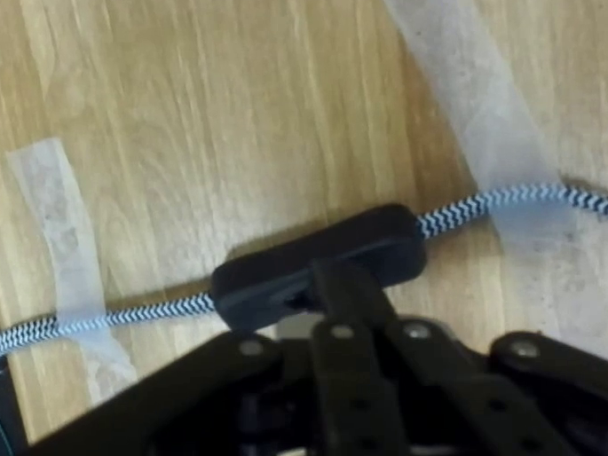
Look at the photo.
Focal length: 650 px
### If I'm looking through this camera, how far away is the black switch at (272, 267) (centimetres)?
17.6 centimetres or so.

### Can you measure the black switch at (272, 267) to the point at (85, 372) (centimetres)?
approx 8.5 centimetres

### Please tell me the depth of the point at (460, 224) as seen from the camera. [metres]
Its depth is about 0.179 metres.

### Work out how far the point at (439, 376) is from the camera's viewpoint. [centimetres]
Around 11.3 centimetres.

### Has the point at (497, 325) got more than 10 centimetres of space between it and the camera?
yes

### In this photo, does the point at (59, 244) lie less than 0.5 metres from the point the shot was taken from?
yes

